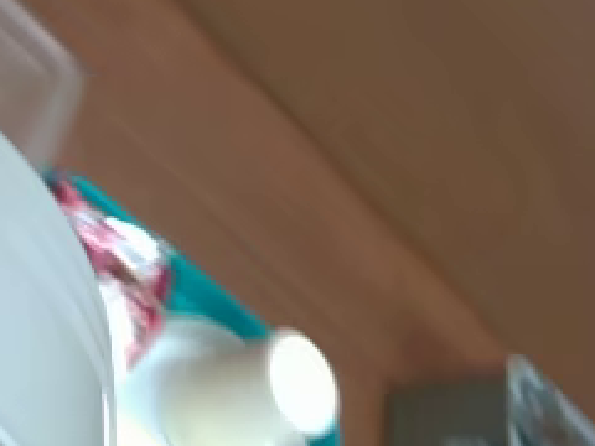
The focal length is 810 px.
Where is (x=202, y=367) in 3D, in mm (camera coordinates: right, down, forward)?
(-58, 88, 489)

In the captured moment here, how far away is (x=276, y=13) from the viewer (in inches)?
26.53

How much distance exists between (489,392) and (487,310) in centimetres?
24.3

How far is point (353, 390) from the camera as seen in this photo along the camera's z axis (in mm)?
669

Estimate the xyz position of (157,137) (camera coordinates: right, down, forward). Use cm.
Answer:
(-10.4, -6.3, 59.2)

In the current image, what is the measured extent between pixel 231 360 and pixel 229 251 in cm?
14.4

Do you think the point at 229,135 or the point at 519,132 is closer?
the point at 229,135

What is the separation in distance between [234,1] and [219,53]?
0.158ft

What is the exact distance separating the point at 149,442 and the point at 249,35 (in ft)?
1.207

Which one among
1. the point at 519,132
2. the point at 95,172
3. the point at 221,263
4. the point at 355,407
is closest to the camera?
the point at 95,172

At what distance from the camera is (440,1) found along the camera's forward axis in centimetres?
64.6

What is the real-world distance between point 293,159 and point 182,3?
0.167 metres

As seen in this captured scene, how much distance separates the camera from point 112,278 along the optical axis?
45.3 centimetres

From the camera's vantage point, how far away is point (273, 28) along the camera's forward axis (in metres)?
0.684

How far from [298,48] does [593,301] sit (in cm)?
38.6

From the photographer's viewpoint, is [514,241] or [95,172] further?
[514,241]

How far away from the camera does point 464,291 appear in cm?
87.2

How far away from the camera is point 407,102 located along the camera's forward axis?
71.8 cm

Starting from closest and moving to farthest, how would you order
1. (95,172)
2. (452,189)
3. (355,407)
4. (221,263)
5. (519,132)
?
(95,172), (221,263), (355,407), (519,132), (452,189)

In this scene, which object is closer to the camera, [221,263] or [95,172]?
[95,172]

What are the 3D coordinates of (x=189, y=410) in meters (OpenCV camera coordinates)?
(-0.064, 0.111, 0.479)

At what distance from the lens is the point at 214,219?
609 mm

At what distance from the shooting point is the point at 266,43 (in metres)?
0.695
